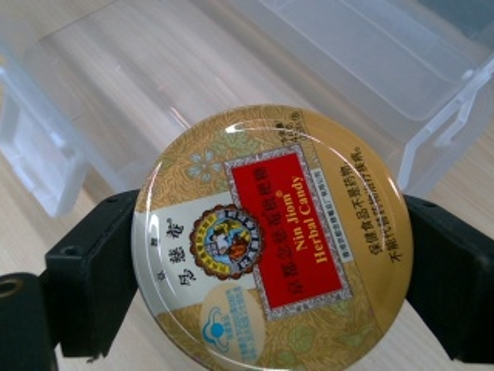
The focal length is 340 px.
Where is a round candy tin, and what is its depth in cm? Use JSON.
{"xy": [274, 251], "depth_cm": 7.1}
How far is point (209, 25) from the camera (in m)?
0.329
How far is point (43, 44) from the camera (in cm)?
30.7
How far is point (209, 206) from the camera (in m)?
0.074
